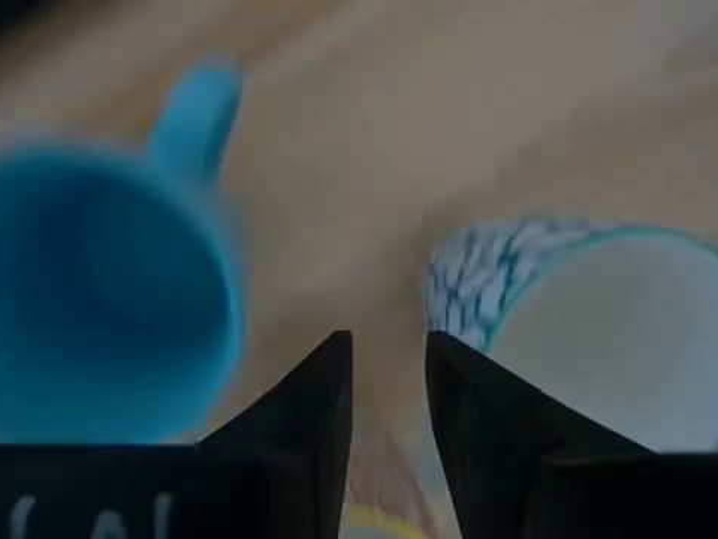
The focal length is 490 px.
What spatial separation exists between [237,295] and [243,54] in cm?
12.5

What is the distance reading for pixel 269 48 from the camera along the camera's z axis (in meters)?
0.20

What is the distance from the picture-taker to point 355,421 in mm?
229

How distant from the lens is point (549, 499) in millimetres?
55

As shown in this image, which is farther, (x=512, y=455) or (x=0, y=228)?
(x=0, y=228)

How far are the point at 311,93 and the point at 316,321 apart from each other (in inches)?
3.77

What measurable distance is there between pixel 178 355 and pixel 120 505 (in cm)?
15.1

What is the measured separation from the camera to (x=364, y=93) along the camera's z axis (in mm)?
200

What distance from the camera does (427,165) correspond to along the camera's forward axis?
20.9 cm

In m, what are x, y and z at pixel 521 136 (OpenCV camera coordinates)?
(0.071, -0.058, 0.212)

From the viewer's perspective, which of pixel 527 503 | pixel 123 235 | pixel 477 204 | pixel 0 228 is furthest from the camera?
pixel 477 204

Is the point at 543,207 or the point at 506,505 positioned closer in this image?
the point at 506,505

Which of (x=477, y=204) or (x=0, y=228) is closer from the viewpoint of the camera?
(x=0, y=228)

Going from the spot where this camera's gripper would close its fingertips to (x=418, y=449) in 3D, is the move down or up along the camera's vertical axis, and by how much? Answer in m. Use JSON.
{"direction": "down", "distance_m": 0.069}

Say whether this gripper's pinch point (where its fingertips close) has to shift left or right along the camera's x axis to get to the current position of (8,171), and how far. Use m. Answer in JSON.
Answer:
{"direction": "left", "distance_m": 0.088}

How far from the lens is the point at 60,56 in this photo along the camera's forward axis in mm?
205

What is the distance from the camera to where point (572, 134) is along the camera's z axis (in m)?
0.21

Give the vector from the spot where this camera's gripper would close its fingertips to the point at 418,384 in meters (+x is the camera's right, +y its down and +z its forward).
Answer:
(0.019, 0.034, 0.119)

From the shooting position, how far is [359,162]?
204 millimetres

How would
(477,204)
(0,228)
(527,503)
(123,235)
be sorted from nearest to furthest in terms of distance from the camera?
(527,503)
(0,228)
(123,235)
(477,204)

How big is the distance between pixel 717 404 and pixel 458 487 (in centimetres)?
8.7

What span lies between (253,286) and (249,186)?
4.2 cm

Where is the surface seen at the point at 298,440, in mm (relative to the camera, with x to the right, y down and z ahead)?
(-8, 22, 61)

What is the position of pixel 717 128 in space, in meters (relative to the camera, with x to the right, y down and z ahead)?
(0.163, -0.064, 0.220)

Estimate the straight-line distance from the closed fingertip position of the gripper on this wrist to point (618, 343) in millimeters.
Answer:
68

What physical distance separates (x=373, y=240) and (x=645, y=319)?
110mm

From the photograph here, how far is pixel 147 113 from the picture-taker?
208 millimetres
